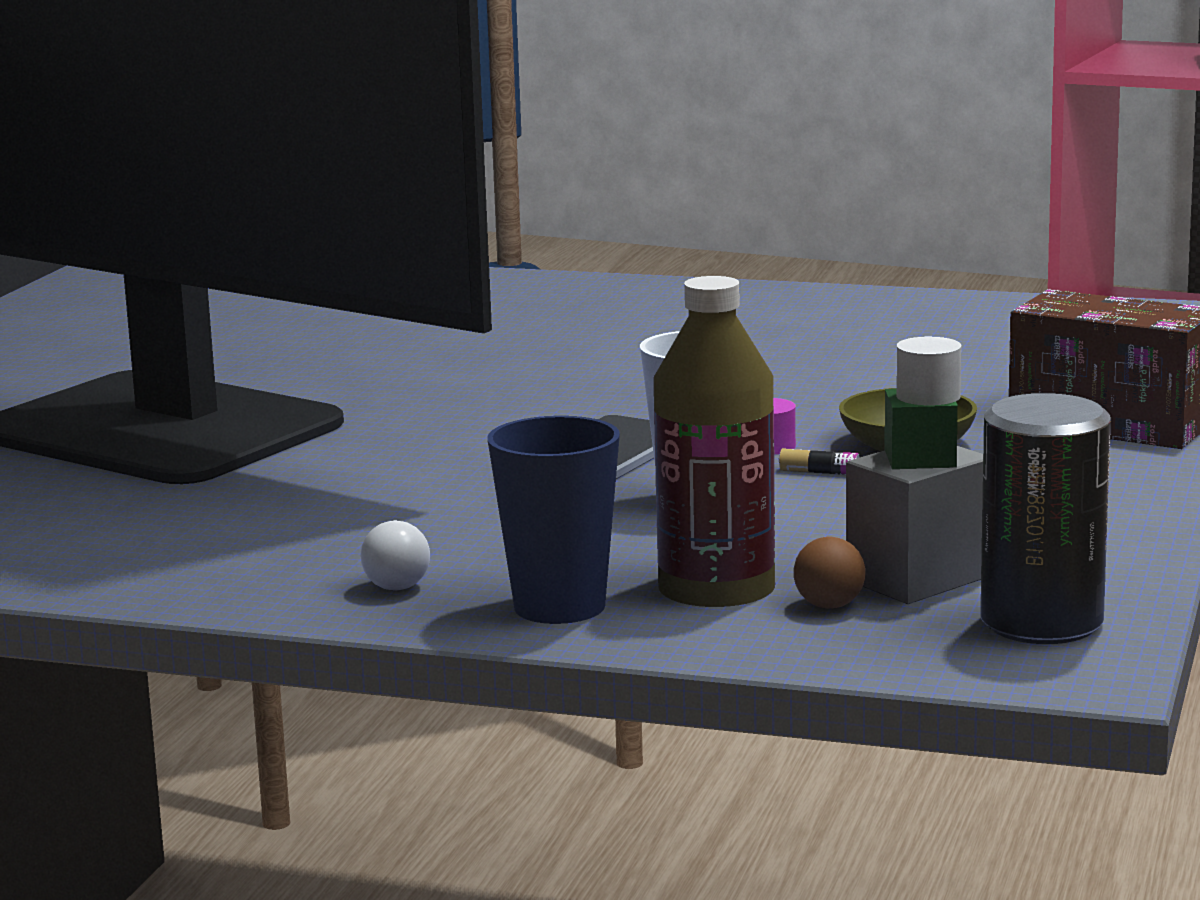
the point at (1098, 288) z distance from camera: 3.17 metres
the can at (1044, 517) z distance from camera: 1.32 metres
the point at (361, 75) z distance from camera: 1.56 metres
the point at (501, 454) z distance from camera: 1.37 metres
the battery at (815, 461) z distance from camera: 1.63 metres
the block at (920, 434) z distance from camera: 1.40 metres
proximity winner the point at (740, 415) vs the box at (1113, 361): The point at (740, 415)
measured depth of the point at (677, 744): 2.73 metres
